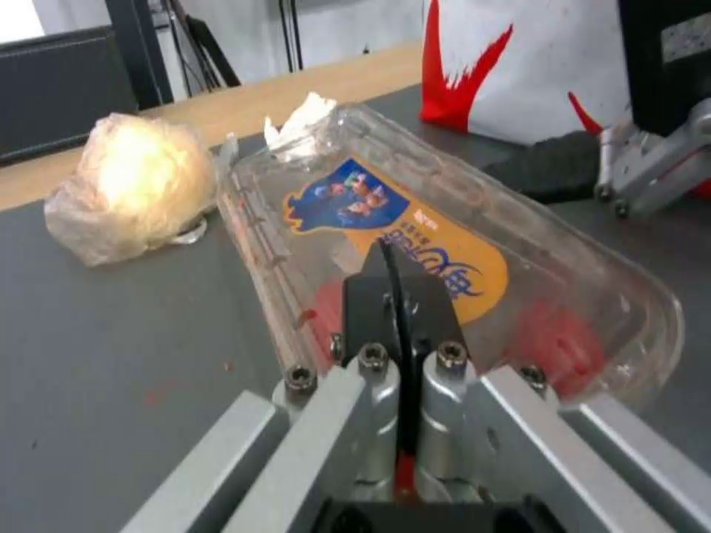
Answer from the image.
[request] Where along the depth axis is the spot at <403, 226>, counting from the camera?
(A) 23 centimetres
(B) 10 centimetres
(C) 50 centimetres
(D) 109 centimetres
[reply] A
[request] Is the spot at <338, 490> more in the foreground than the spot at <411, 428>?
(A) No
(B) Yes
[reply] B
[request] the depth at the spot at <135, 189>?
(A) 22 centimetres
(B) 11 centimetres
(C) 16 centimetres
[reply] A
[request] I'm trying to tell which is farther from the camera, the spot at <386, 95> or the spot at <167, 406>.
(A) the spot at <167, 406>
(B) the spot at <386, 95>
[reply] B
